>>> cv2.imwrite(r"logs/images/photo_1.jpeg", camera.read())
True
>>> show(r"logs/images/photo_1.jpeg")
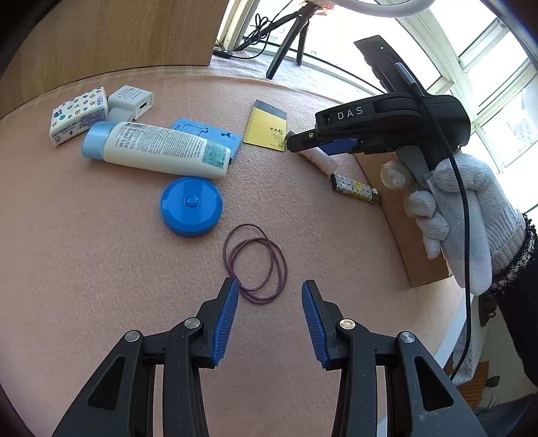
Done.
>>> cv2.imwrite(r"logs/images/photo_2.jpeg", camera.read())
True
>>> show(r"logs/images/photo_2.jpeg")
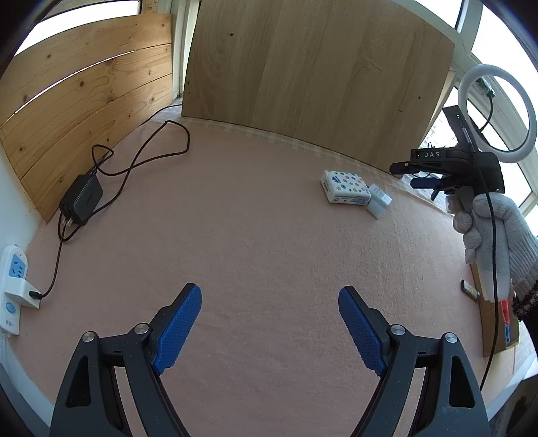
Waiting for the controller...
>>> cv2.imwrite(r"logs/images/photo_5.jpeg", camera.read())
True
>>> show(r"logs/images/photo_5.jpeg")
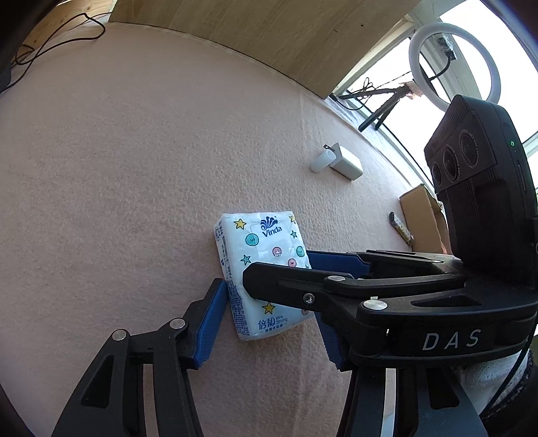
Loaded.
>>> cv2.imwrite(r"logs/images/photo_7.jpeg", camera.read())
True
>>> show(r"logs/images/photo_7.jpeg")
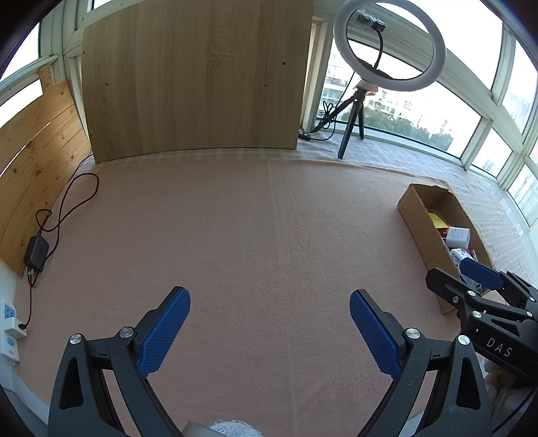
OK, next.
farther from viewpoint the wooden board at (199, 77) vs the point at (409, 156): the point at (409, 156)
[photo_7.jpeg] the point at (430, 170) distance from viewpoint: 55.0 cm
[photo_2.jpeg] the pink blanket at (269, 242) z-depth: 25.2 cm
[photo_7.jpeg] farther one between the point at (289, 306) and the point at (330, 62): the point at (330, 62)
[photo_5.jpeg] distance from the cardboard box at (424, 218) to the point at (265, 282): 36.7 cm
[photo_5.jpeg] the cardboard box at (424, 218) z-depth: 31.5 cm
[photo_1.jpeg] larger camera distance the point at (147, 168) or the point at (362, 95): the point at (362, 95)
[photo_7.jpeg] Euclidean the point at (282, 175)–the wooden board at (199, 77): 28.4 cm
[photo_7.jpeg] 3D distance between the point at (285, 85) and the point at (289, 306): 42.3 cm
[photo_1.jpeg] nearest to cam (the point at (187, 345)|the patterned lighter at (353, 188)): the point at (187, 345)
